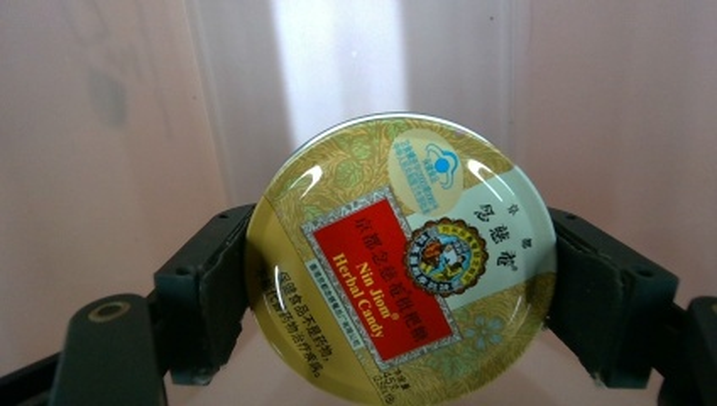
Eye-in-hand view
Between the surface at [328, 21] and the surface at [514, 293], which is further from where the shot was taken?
The surface at [328, 21].
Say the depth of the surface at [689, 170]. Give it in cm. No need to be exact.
18 centimetres.
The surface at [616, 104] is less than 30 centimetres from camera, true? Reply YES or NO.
YES.
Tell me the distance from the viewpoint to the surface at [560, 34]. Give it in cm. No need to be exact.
16 centimetres.
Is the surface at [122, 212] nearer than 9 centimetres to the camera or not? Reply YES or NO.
NO.
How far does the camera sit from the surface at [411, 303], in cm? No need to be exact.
7 centimetres.
